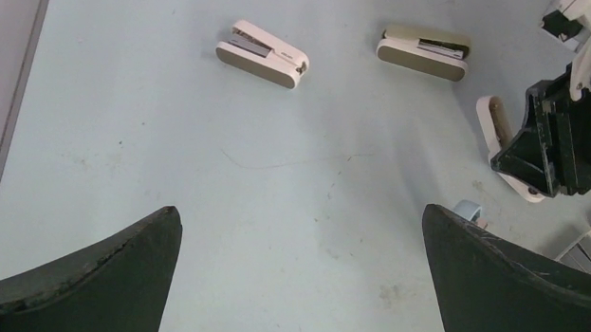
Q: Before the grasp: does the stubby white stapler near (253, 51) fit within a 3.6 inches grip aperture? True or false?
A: true
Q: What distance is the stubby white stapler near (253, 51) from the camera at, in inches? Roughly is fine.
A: Depth: 18 inches.
